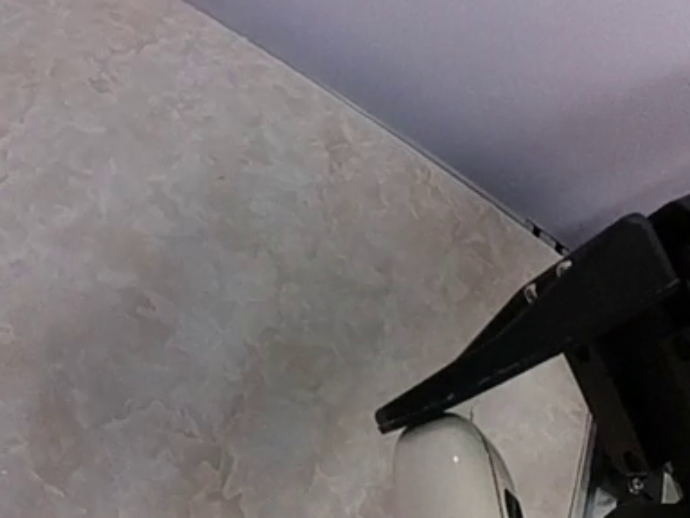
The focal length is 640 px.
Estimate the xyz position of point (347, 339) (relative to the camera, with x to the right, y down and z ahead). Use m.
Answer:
(0.002, 0.052, 0.410)

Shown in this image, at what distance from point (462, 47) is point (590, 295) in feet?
1.670

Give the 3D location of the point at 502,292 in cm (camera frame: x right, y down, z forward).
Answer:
(13.0, 2.7, 51.4)

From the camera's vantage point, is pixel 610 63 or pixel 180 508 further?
pixel 610 63

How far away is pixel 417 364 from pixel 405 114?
1.082ft

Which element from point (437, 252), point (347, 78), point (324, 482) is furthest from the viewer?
point (347, 78)

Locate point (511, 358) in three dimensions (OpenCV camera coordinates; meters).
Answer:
(0.038, 0.023, 0.141)

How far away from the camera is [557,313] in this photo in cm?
14.2

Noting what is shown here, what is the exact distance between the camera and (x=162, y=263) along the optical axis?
387mm

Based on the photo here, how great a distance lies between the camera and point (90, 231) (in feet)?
1.243

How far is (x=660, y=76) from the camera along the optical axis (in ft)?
1.748

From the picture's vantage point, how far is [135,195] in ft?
1.352

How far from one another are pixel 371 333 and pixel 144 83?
0.275m

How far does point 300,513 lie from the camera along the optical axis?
12.55 inches

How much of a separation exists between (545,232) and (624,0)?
0.851ft

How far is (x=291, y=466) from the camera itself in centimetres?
33.5

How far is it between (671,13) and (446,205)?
0.278 metres

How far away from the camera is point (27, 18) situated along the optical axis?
1.592ft

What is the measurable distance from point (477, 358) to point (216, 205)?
325 mm

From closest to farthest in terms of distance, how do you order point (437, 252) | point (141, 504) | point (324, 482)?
point (141, 504) < point (324, 482) < point (437, 252)

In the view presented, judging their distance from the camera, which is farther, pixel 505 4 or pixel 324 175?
pixel 505 4

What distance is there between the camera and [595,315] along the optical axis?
0.140 m

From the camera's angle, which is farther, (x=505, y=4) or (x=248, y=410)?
(x=505, y=4)
